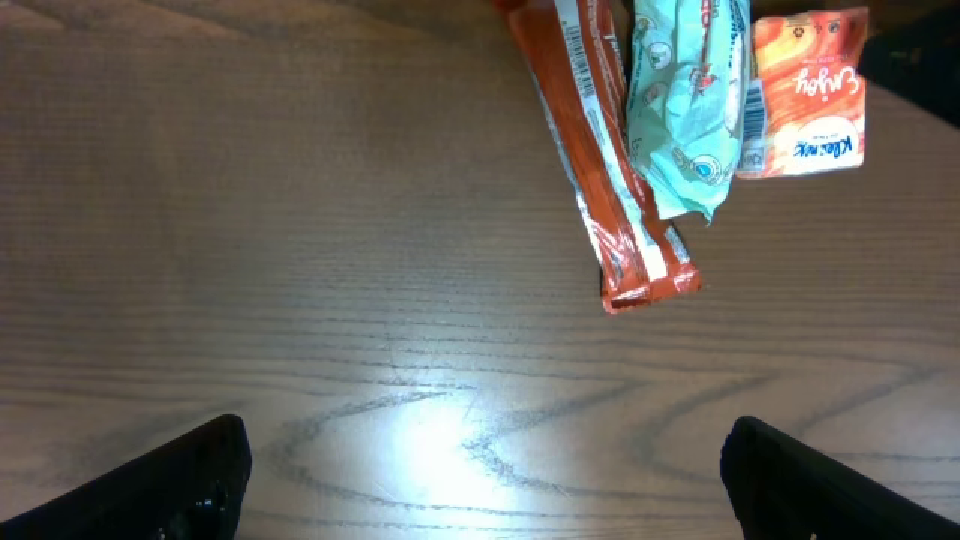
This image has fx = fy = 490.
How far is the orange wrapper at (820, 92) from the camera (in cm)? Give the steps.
True size ≈ 5.4 cm
Opposite edges: (749, 91), (865, 94)
Apparent size = sqrt((865 - 749)^2 + (94 - 91)^2) = 116 px
Depth = focal length * true size / apparent size = 490 * 5.4 / 116 = 22.8 cm
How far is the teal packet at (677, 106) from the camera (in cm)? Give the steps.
True size ≈ 5.0 cm
Opposite edges: (628, 103), (742, 112)
Apparent size = sqrt((742 - 628)^2 + (112 - 103)^2) = 114 px
Depth = focal length * true size / apparent size = 490 * 5.0 / 114 = 21.5 cm
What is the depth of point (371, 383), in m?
0.264
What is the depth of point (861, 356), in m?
0.296
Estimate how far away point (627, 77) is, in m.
0.240
